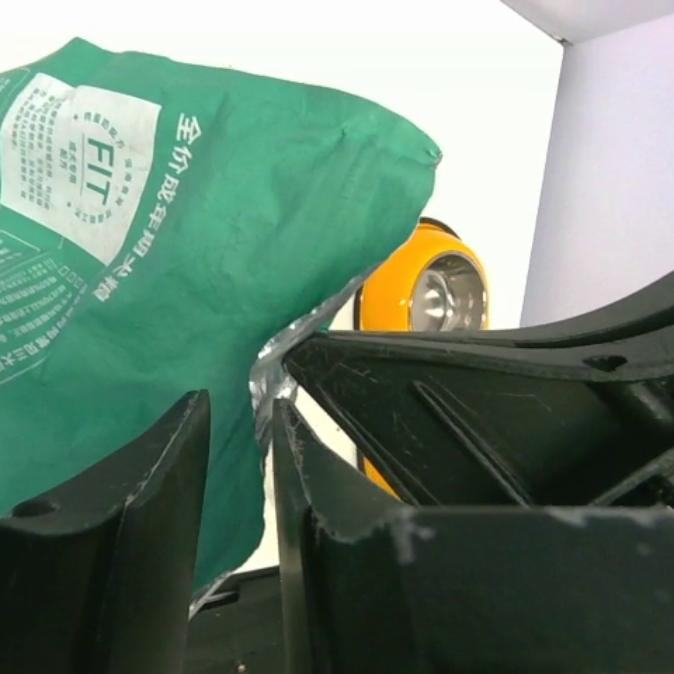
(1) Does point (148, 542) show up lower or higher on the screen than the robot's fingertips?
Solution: In the image, point (148, 542) appears lower than the robot's fingertips.
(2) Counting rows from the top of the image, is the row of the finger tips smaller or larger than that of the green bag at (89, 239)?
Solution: The row number is larger for the finger tips.
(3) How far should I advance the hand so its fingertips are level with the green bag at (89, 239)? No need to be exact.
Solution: The forward offset of the green bag at (89, 239) from the gripper's fingertips along the gripper's pointing direction is 0.06 metres.
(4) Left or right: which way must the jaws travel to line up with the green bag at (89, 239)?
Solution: In this image, the green bag at (89, 239) sits on the gripper's left.
